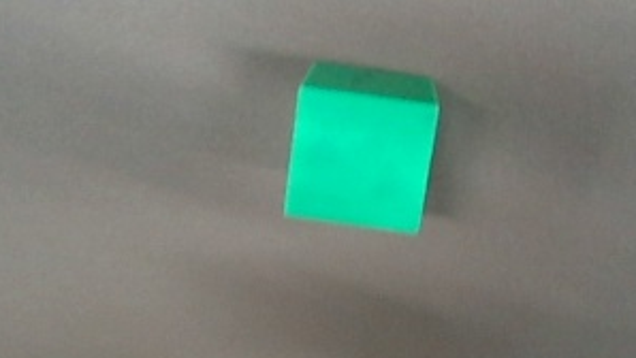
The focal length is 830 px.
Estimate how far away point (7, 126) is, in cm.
22.6
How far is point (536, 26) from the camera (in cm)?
21.6
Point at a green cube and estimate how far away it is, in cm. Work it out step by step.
Position in the image: (366, 152)
Edge pixels: (293, 137), (435, 157)
Apparent size = √((435 − 293)² + (157 − 137)²) = 143 px
Physical size ≈ 3.3 cm
Depth = focal length × physical size / apparent size = 830 × 3.3 / 143 = 19.2 cm
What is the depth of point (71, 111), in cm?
22.4
